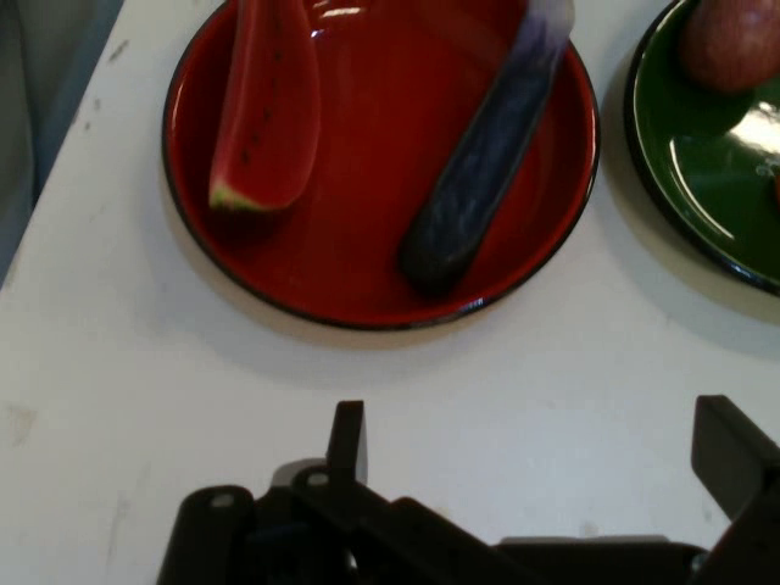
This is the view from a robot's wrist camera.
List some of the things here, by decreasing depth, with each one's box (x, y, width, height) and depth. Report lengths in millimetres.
- red plate: [163, 0, 435, 329], 465 mm
- green plate: [625, 0, 155, 295], 442 mm
- red round fruit: [679, 0, 101, 93], 421 mm
- watermelon slice: [210, 0, 111, 211], 382 mm

